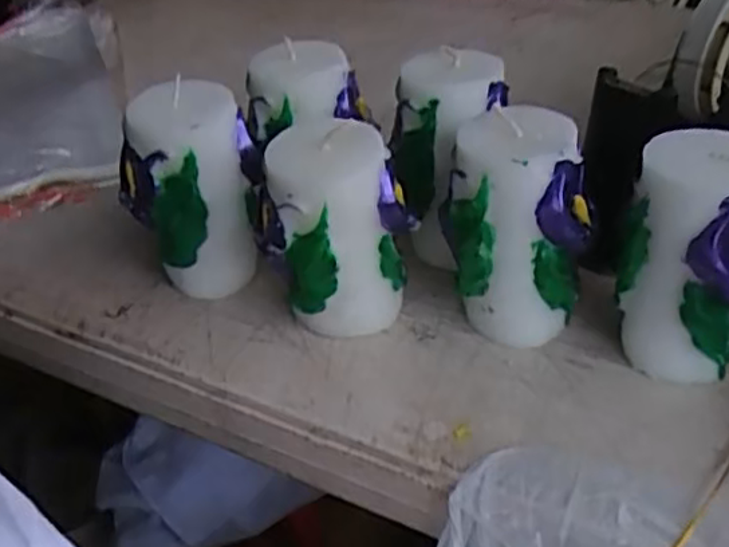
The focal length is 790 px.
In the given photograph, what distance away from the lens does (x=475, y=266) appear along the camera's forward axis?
1.181 ft

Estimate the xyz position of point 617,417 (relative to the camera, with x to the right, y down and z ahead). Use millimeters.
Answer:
(111, 63, 342)

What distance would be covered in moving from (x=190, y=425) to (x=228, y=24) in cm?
56.8

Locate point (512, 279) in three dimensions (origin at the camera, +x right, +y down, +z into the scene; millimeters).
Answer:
(67, 3, 356)

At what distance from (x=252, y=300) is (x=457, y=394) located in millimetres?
131

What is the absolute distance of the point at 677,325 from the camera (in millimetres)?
336

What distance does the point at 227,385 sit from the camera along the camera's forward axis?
0.383 m

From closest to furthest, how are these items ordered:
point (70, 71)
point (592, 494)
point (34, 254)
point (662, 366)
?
point (592, 494)
point (662, 366)
point (34, 254)
point (70, 71)

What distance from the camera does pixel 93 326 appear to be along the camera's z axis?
0.429 metres

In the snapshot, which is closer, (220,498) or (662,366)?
(662,366)

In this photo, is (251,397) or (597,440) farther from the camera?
(251,397)

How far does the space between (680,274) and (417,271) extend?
155mm

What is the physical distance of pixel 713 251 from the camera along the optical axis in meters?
0.304

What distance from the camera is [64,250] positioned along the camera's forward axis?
50.2cm

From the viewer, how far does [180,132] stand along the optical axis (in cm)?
37.8

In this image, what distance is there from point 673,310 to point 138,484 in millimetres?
557

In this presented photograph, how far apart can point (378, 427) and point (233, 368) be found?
0.276 ft

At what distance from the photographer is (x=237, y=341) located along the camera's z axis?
0.408 m

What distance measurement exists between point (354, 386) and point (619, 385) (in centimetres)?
12.3

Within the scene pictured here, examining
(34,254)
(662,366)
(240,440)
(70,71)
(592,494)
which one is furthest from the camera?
(70,71)

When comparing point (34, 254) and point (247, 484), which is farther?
point (247, 484)

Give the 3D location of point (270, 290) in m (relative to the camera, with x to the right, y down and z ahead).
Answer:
(-0.053, 0.009, 0.441)

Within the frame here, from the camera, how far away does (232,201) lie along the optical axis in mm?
416
